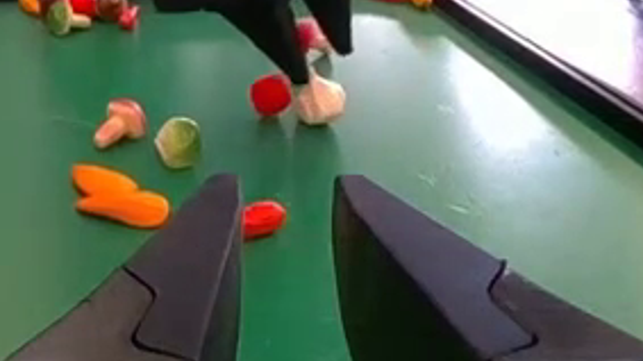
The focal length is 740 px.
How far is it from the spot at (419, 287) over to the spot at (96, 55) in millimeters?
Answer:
Approx. 554 mm
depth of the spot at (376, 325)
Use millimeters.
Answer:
Approx. 90 mm
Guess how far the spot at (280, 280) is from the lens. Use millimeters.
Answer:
Approx. 357 mm
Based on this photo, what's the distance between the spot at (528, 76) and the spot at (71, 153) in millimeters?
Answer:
Approx. 365 mm
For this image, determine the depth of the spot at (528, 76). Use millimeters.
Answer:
Approx. 611 mm
